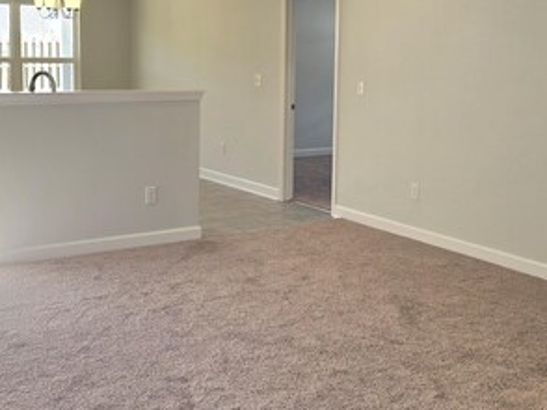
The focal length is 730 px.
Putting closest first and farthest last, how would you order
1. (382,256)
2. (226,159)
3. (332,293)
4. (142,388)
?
1. (142,388)
2. (332,293)
3. (382,256)
4. (226,159)

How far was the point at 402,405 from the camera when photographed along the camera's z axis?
2.99 m

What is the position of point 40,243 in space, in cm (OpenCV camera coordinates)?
(-155, 24, 494)

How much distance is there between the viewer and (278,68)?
22.7 feet

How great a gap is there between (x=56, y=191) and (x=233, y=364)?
2.20 m

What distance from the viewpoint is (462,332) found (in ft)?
12.3

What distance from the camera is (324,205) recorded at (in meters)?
6.81

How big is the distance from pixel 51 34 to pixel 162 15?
151 cm

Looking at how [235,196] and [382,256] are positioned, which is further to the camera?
[235,196]

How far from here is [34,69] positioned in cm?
905

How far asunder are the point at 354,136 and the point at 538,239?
1.90 meters

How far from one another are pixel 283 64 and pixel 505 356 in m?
4.05

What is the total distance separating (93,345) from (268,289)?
118 cm

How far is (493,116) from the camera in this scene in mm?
4859

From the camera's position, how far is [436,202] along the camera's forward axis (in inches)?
212

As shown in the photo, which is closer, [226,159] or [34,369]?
[34,369]

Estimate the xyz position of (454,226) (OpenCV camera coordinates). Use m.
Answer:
(1.29, 0.14, 5.25)

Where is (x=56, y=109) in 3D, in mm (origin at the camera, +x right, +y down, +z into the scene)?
(-1447, -645, 4868)

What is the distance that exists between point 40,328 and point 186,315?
0.73 meters

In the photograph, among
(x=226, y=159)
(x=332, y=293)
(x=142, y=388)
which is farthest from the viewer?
(x=226, y=159)

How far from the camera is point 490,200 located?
4.96 metres

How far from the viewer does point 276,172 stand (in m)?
7.15

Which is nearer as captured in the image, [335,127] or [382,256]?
[382,256]
